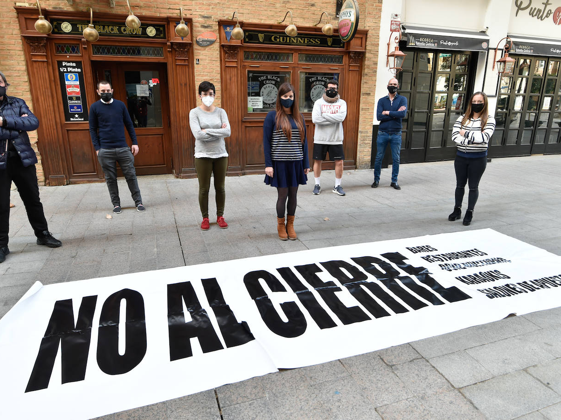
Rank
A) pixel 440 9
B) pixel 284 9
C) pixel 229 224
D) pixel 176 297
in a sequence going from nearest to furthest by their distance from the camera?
1. pixel 176 297
2. pixel 229 224
3. pixel 284 9
4. pixel 440 9

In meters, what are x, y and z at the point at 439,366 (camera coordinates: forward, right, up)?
(2.84, 1.17, -1.15)

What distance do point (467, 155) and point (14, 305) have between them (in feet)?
19.8

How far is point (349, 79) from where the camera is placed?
31.5ft

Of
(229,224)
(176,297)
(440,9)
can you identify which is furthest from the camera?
(440,9)

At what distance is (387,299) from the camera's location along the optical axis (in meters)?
3.71

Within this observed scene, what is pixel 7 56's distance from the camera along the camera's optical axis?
24.2 feet

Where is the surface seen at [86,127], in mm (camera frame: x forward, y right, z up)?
(8109, -4070, 1743)

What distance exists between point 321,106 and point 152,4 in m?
4.10

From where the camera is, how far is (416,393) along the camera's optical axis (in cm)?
258

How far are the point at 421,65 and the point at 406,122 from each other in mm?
1573

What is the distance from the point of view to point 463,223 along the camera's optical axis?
6084mm

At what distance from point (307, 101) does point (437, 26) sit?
4346 mm

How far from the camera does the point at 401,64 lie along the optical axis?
9814mm

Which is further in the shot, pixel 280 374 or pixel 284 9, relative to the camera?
pixel 284 9

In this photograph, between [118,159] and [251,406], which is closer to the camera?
[251,406]

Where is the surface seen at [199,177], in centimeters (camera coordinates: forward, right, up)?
(554, -117, 47)

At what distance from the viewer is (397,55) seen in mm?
9377

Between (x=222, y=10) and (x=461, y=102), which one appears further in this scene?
(x=461, y=102)

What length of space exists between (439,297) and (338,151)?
4409 mm

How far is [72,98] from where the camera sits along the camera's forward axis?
7.99 metres

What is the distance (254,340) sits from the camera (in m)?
3.07

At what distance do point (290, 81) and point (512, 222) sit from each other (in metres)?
5.67
